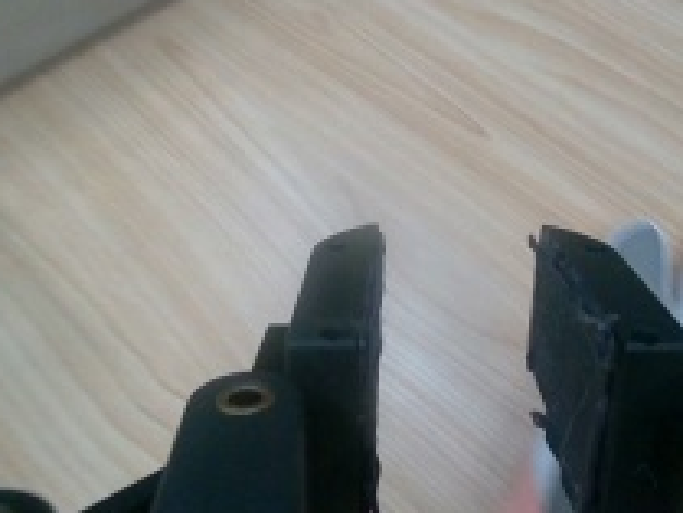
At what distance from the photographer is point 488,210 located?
0.866ft

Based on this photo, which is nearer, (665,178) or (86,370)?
(86,370)

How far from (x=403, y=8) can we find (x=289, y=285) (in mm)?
157

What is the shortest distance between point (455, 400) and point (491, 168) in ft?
0.32

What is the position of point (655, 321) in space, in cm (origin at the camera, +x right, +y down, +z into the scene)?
(3.4, 0.7, 7.5)

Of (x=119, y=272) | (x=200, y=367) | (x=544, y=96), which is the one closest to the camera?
(x=200, y=367)

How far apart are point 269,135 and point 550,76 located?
12.3 centimetres

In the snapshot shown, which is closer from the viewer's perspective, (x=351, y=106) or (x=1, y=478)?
(x=1, y=478)

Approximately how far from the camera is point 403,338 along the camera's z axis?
23.7 centimetres

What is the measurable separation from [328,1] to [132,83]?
0.10m

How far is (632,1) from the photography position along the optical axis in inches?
12.88

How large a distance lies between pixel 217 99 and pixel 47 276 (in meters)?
0.10

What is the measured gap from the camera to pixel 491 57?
309 millimetres

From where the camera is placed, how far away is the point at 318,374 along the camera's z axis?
0.07 metres

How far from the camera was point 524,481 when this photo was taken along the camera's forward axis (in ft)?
0.61

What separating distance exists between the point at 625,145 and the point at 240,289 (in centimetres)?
16.2

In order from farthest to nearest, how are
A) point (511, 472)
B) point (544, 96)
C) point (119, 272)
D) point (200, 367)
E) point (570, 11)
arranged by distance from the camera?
1. point (570, 11)
2. point (544, 96)
3. point (119, 272)
4. point (200, 367)
5. point (511, 472)

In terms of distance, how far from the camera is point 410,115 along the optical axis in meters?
0.29

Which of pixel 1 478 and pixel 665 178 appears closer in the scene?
pixel 1 478

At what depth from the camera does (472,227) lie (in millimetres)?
261

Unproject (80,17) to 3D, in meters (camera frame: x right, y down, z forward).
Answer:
(-0.110, -0.102, 0.309)

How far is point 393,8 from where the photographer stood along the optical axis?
0.33 m

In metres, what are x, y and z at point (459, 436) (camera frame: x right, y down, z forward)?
(0.037, 0.056, 0.218)
